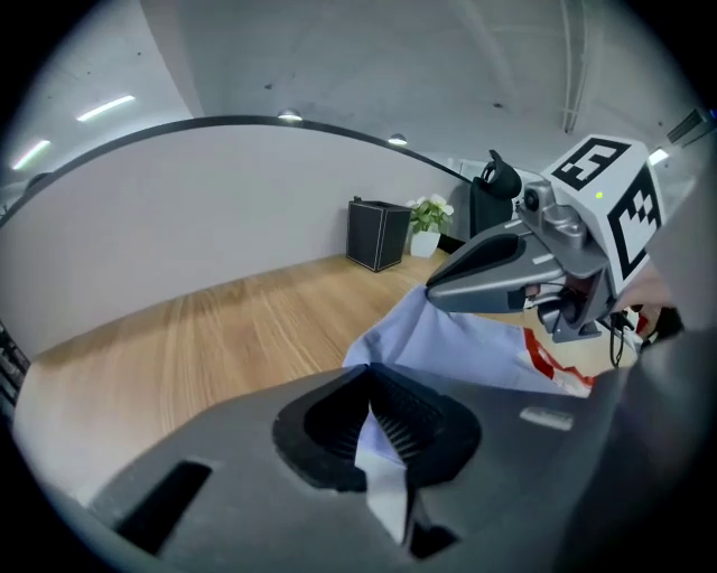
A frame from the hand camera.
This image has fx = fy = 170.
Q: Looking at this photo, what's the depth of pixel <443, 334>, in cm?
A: Estimated at 18.0 cm.
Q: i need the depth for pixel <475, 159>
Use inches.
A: About 146.9 in from the camera.
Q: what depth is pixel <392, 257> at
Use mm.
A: Looks like 336 mm.
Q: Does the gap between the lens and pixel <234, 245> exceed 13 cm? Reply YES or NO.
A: YES.
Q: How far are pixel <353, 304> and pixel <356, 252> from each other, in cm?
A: ~13.7 cm
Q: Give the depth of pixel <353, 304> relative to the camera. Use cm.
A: About 23.5 cm.
